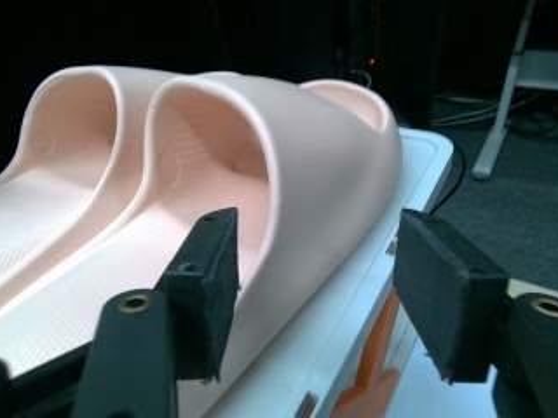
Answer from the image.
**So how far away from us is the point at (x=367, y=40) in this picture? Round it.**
Approximately 178 cm

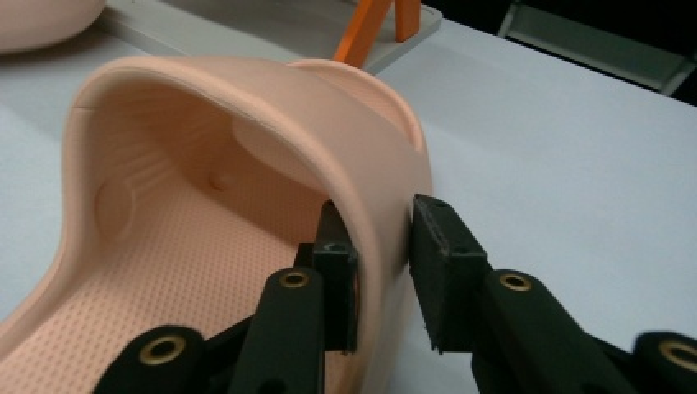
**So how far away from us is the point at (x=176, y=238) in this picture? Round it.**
Approximately 11 cm

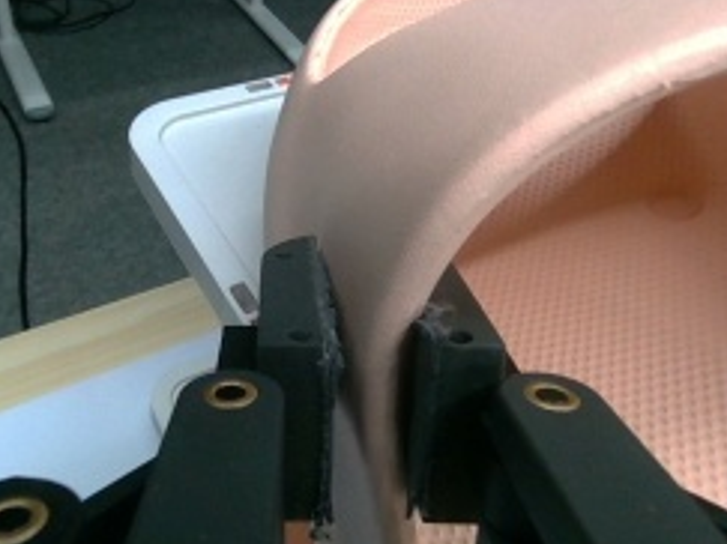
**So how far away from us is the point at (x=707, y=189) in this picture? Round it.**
Approximately 18 cm

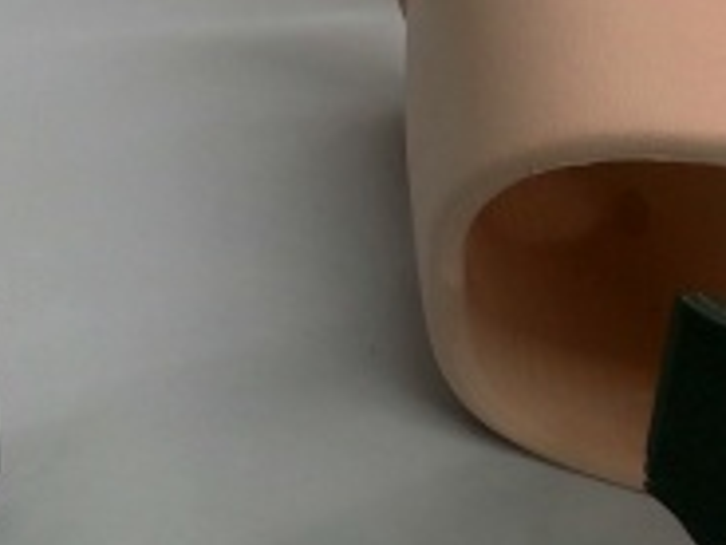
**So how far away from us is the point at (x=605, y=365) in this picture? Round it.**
Approximately 17 cm

